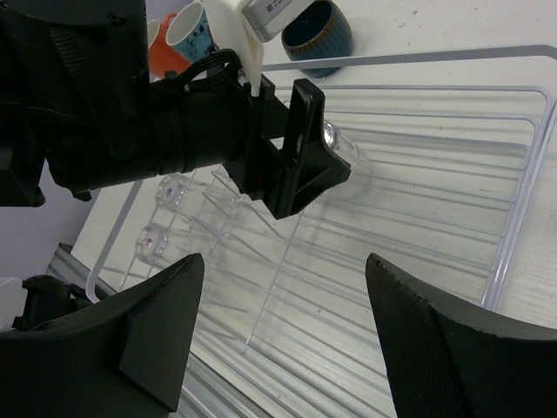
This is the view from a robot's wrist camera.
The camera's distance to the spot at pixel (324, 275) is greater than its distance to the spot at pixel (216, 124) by fifteen centimetres.
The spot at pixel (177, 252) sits forty centimetres from the camera.
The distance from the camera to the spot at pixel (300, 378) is thirty-four centimetres.
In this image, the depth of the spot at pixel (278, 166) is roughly twenty-three centimetres.
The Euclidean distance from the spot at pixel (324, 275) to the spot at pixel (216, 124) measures twenty-one centimetres.
